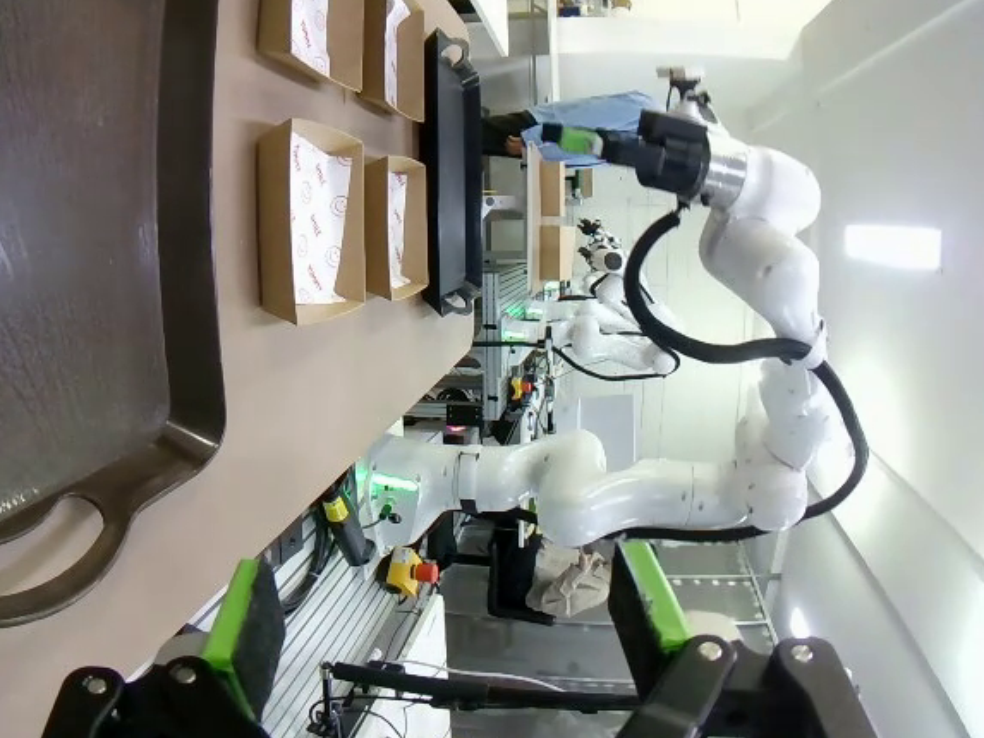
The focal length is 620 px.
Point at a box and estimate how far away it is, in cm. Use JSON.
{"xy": [273, 148], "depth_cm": 40.7}
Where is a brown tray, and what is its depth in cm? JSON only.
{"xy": [74, 364], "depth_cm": 25.1}
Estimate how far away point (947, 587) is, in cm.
195.5
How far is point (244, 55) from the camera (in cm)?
38.2
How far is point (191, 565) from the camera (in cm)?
34.1
